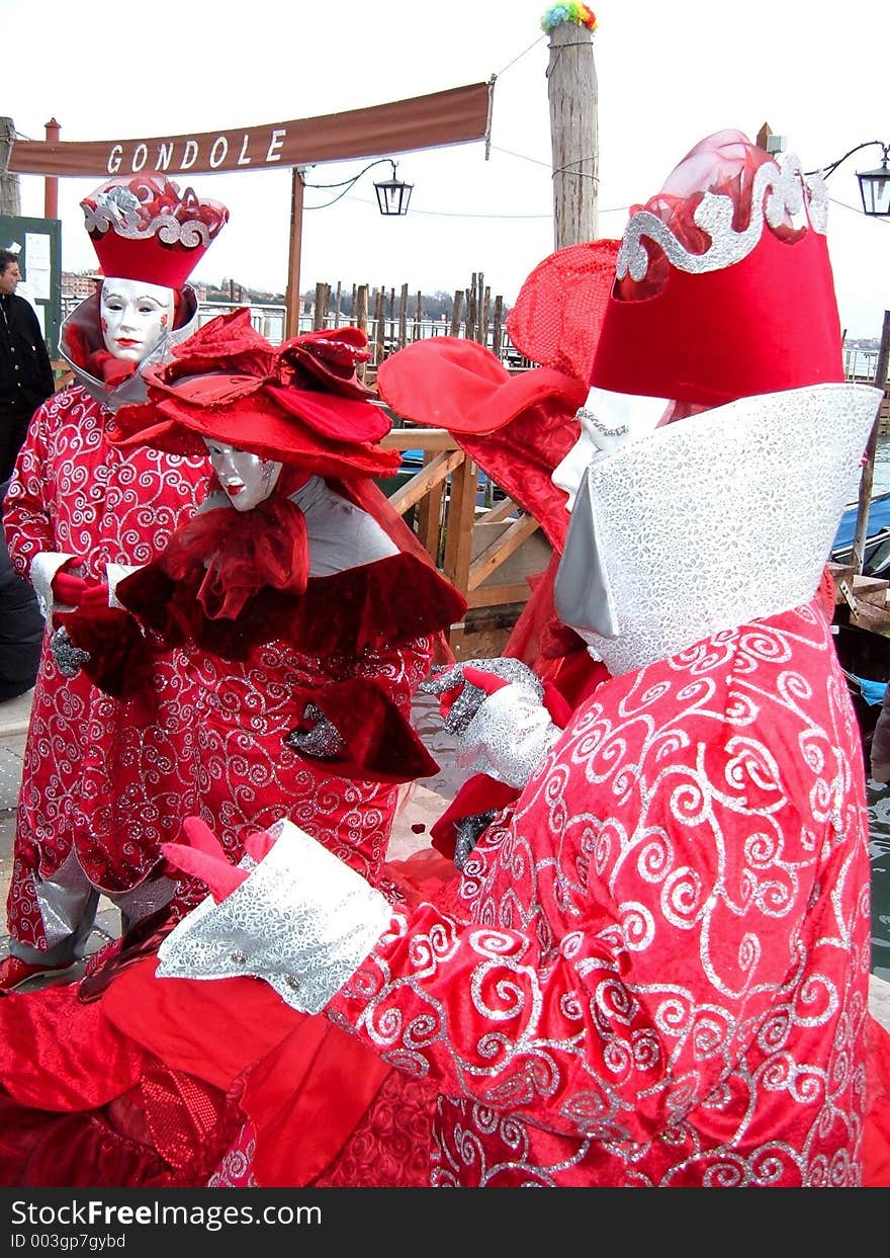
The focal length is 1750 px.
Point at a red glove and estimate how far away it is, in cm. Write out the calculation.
Pixel: (212, 857)
Edge pixels: (161, 849), (260, 859)
Span in the image = √((260 − 161)² + (859 − 849)²) = 100 px
True span ≈ 12.7 cm
Distance from the camera = focal length × true span / span in the image = 1750 × 12.7 / 100 = 222.2 cm
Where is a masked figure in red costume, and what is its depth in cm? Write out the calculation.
Pixel: (280, 593)
Edge pixels: (241, 311), (331, 849)
Span in the image = √((331 − 241)² + (849 − 311)²) = 545 px
True span ≈ 100.2 cm
Distance from the camera = focal length × true span / span in the image = 1750 × 100.2 / 545 = 321.7 cm
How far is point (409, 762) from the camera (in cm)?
319.3
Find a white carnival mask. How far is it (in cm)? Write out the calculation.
Pixel: (134, 317)
Edge pixels: (127, 361), (140, 279)
Span in the image = √((140 − 127)² + (361 − 279)²) = 83 px
True span ≈ 17.9 cm
Distance from the camera = focal length × true span / span in the image = 1750 × 17.9 / 83 = 377.4 cm
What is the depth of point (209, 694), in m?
3.312
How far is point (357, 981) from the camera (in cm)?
217.2
